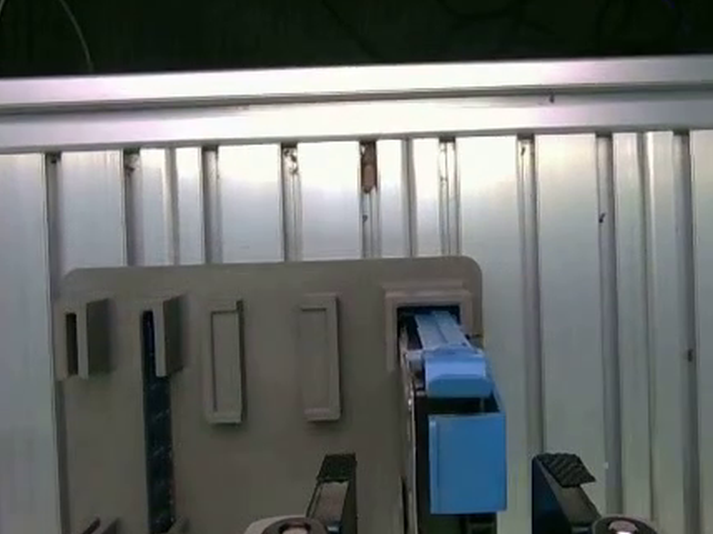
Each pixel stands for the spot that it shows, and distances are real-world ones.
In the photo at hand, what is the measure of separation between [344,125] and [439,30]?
87.2cm

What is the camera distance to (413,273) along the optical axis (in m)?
0.32

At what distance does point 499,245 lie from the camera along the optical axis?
326mm

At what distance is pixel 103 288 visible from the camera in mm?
331

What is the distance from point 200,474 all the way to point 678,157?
0.28 metres

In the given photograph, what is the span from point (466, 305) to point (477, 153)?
0.249 feet

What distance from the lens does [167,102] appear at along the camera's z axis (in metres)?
0.33

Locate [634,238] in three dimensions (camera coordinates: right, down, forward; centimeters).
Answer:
(13.9, -1.4, 32.1)

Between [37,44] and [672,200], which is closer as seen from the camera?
[672,200]

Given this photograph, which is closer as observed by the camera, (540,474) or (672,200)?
(540,474)

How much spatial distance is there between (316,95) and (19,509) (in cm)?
25.6

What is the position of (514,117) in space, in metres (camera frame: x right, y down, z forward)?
(0.079, -0.075, 0.321)

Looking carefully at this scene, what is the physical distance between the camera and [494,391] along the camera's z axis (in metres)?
0.18

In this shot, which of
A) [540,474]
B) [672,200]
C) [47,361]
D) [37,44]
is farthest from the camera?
[37,44]

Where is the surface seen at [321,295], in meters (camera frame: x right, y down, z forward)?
(-0.016, 0.013, 0.315)

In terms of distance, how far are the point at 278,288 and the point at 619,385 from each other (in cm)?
17.7

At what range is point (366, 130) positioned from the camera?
32.6 cm

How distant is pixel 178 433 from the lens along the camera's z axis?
333 mm

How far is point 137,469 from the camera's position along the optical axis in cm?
33.5

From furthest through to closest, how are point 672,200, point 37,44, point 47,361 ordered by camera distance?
point 37,44, point 47,361, point 672,200

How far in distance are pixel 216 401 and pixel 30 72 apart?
1067mm

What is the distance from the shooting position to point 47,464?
34.6 centimetres
